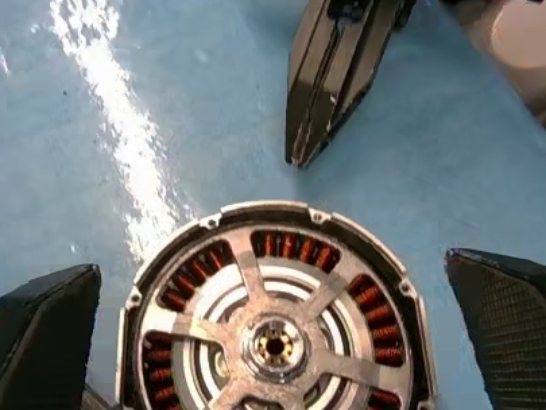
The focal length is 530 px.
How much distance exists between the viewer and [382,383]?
0.136 meters

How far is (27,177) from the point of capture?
0.678 feet

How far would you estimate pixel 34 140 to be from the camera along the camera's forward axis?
213 mm

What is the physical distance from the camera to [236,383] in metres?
0.135

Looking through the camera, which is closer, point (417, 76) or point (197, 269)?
point (197, 269)

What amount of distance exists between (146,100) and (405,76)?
107mm

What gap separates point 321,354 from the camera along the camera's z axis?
0.138 m

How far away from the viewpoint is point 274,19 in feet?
0.764

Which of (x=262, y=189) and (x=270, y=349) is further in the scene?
(x=262, y=189)

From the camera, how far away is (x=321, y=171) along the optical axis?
201 millimetres

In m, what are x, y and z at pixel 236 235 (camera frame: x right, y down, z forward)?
(-0.010, 0.009, 0.149)

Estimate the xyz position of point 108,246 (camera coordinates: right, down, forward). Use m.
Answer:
(-0.063, 0.016, 0.197)

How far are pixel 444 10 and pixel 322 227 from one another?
0.134 metres

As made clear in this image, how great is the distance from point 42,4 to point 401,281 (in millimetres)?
205

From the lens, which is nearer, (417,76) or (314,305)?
(314,305)

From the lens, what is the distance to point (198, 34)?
0.757 feet

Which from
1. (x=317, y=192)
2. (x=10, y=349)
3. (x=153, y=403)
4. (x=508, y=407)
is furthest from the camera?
(x=317, y=192)

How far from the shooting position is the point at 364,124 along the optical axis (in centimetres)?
20.9

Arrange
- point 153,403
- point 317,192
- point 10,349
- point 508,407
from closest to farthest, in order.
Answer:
point 10,349 → point 508,407 → point 153,403 → point 317,192

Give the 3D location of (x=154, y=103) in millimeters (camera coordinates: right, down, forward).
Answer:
(-50, -43, 219)

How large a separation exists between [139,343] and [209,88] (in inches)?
4.74

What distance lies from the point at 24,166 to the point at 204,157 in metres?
0.074

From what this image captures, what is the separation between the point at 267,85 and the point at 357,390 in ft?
0.428
